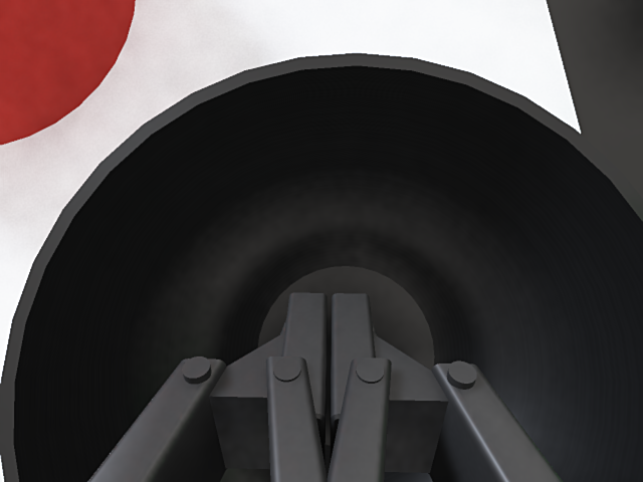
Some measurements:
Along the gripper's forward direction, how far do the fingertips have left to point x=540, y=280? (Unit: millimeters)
25 millimeters.
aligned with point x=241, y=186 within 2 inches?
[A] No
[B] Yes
B
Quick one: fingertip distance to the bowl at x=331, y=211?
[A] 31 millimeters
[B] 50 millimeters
B
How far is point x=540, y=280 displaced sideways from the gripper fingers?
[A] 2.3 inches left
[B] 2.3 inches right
B
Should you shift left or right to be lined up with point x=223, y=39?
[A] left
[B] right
A
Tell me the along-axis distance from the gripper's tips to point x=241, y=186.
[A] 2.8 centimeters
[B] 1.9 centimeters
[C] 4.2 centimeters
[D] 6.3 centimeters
C
